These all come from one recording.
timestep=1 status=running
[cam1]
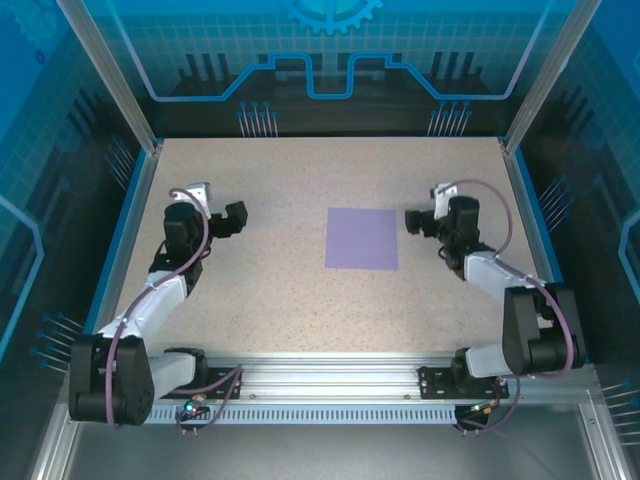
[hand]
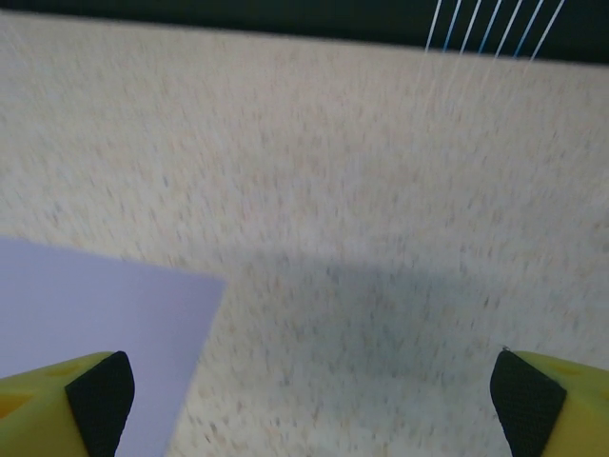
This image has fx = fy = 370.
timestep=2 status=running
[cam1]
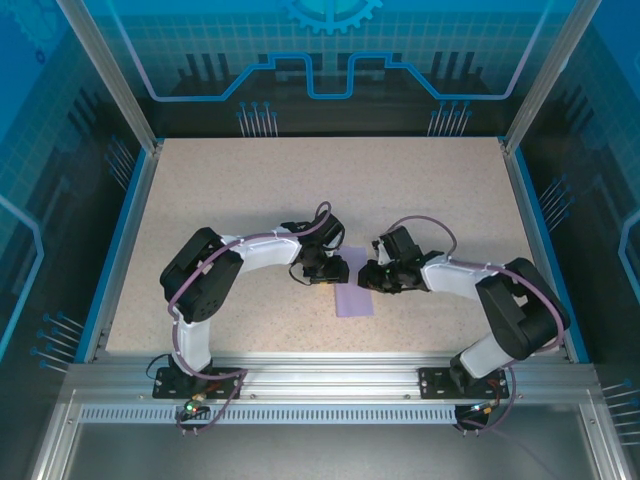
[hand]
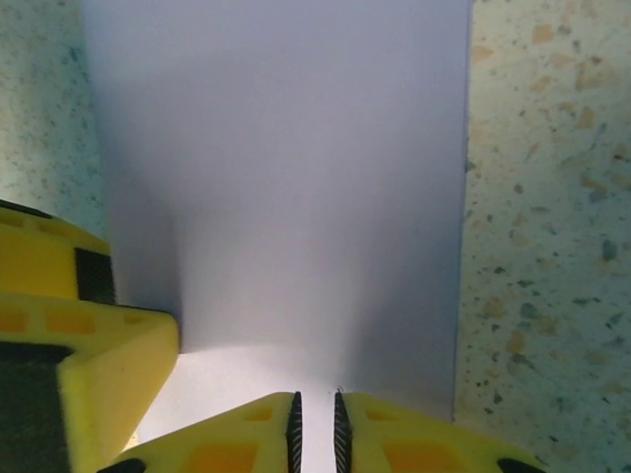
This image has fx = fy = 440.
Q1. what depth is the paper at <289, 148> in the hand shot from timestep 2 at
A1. about 98 millimeters

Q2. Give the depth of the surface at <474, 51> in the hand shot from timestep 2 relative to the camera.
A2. about 74 millimeters

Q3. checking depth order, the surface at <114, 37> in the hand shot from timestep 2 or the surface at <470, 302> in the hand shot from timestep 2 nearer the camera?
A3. the surface at <470, 302> in the hand shot from timestep 2

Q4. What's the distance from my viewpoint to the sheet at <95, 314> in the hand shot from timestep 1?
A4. about 224 millimeters

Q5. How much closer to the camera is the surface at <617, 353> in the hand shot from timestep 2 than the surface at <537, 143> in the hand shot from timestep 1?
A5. 241 millimeters

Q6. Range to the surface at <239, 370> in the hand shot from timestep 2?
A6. about 117 millimeters

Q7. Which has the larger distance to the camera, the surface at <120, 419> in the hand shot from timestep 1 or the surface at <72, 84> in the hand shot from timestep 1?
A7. the surface at <72, 84> in the hand shot from timestep 1

